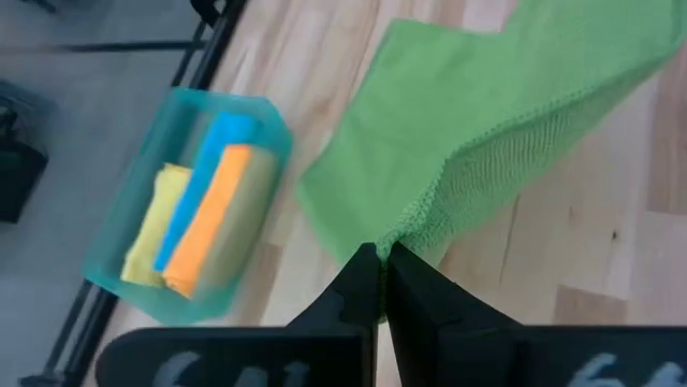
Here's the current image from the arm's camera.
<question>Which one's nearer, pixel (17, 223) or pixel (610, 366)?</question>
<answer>Pixel (610, 366).</answer>
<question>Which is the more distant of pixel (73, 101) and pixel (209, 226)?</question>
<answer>Pixel (73, 101).</answer>
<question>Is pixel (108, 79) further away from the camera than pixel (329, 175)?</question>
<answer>Yes.</answer>
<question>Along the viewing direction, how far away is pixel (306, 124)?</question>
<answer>42.4 cm.</answer>
